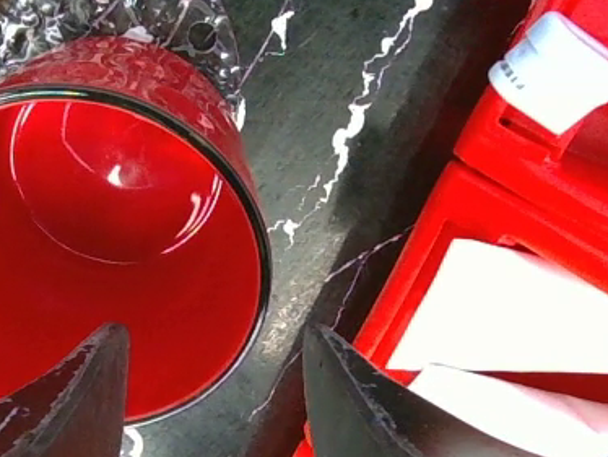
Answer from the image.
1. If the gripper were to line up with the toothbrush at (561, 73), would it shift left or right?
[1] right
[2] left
1
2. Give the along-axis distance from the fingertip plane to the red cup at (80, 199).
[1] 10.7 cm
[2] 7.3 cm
2
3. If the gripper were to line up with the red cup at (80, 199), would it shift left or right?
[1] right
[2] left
2
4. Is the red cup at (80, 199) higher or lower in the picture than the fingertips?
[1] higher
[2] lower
1
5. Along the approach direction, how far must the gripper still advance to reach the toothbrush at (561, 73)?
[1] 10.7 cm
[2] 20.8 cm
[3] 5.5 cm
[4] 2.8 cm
3
